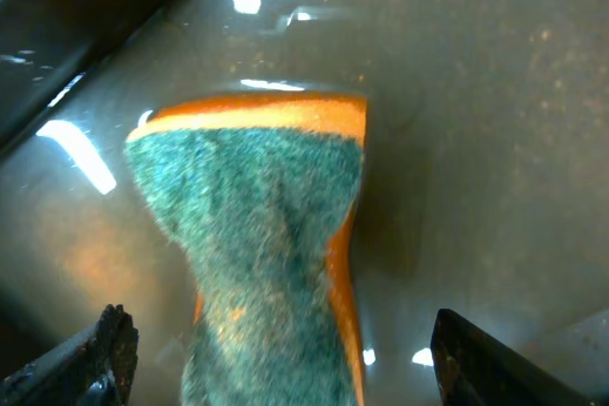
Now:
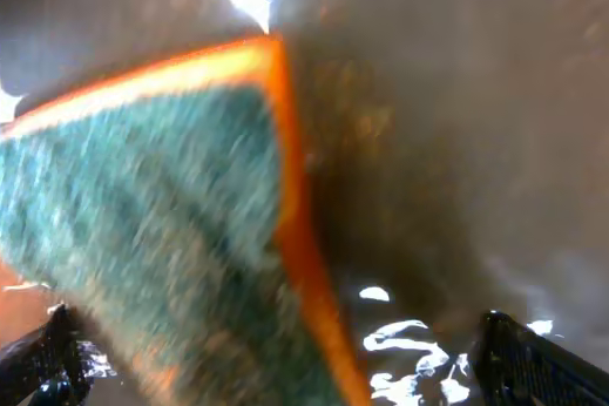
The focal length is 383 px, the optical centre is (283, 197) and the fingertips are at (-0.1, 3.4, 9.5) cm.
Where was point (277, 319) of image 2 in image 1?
[314, 293]
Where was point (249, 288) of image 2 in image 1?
[303, 266]
